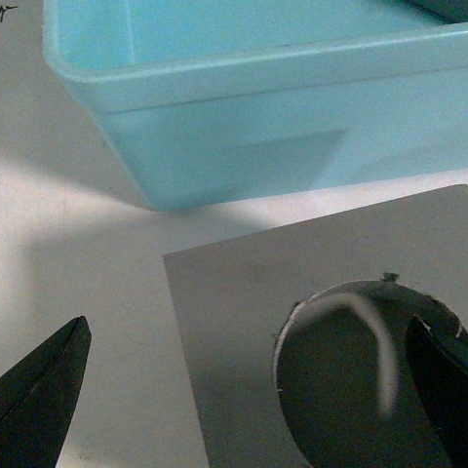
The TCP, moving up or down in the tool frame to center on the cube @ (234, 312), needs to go 5 mm up.
